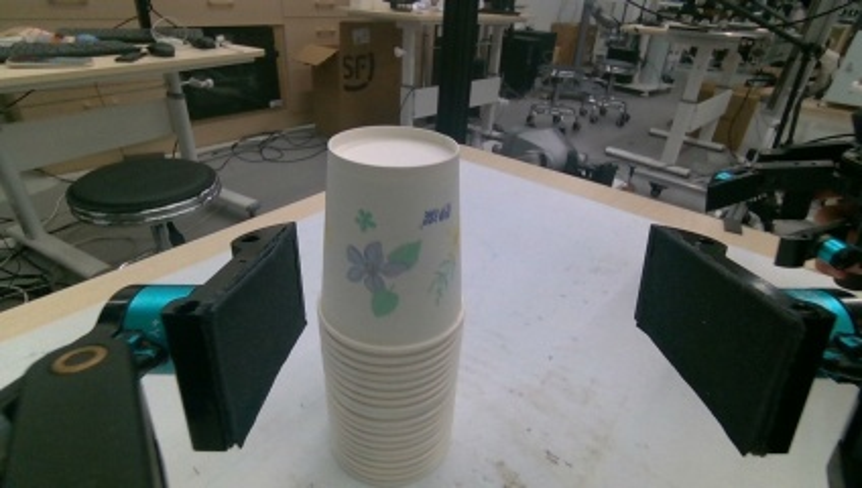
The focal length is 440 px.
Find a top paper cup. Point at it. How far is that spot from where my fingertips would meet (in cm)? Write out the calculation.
Where the fingertips would meet: pixel (468, 272), depth: about 11.4 cm
Top paper cup: pixel (391, 291), depth: about 17.8 cm
Forward = object depth - fingertip depth = 17.8 - 11.4 = 6.4 cm
Right of the fingertips: about -2.6 cm
Down from the fingertips: about 1.2 cm
Straight-line distance = sqrt(forward^2 + right^2 + down^2) = sqrt(6.4^2 + (-2.6)^2 + 1.2^2) = 7.0 cm
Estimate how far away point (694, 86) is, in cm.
228.3
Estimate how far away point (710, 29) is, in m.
1.344
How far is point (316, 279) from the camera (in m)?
0.397
